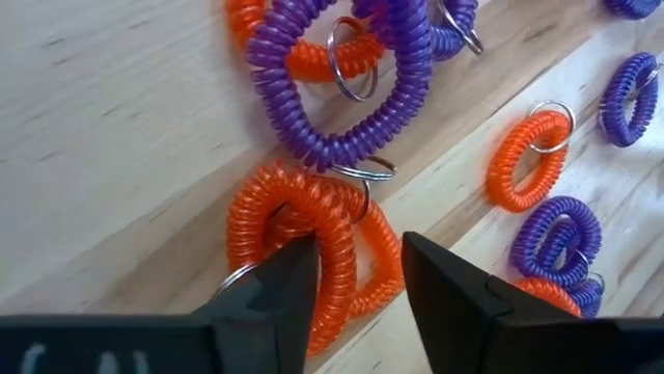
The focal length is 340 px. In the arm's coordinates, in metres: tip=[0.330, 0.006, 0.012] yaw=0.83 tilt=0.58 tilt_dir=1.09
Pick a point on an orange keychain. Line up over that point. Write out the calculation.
Orange keychain: at (349, 255)
Where the gripper would land: (358, 245)
Offset right in the image ≈ -0.011 m
Offset up in the image ≈ 0.002 m
Image right, in the arm's axes = (cos(yaw), sin(yaw)) = (cos(0.83), sin(0.83)) = (0.675, 0.738)
Image up, in the arm's axes = (-sin(yaw), cos(yaw)) = (-0.738, 0.675)
Move = offset right · image right + offset up · image up = -0.011 · (0.675, 0.738) + 0.002 · (-0.738, 0.675) = (-0.009, -0.007) m
Target = tip + move = (0.330, 0.006) + (-0.009, -0.007) = (0.321, -0.001) m
Distance to move = √((-0.009)² + (-0.007)²) = 0.011 m
Lined up before the move (within 0.02 m)? 0.011 < 0.02, so yes
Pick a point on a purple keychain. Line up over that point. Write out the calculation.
Purple keychain: at (399, 99)
Where the gripper would land: (358, 245)
Offset right in the image ≈ 0.000 m
Offset up in the image ≈ 0.046 m
Image right, in the arm's axes = (cos(yaw), sin(yaw)) = (cos(0.83), sin(0.83)) = (0.675, 0.738)
Image up, in the arm's axes = (-sin(yaw), cos(yaw)) = (-0.738, 0.675)
Move = offset right · image right + offset up · image up = 0.000 · (0.675, 0.738) + 0.046 · (-0.738, 0.675) = (-0.034, 0.031) m
Target = tip + move = (0.330, 0.006) + (-0.034, 0.031) = (0.296, 0.037) m
Distance to move = √((-0.034)² + 0.031²) = 0.046 m
Lined up before the move (within 0.02 m)? 0.046 ≥ 0.02, so no
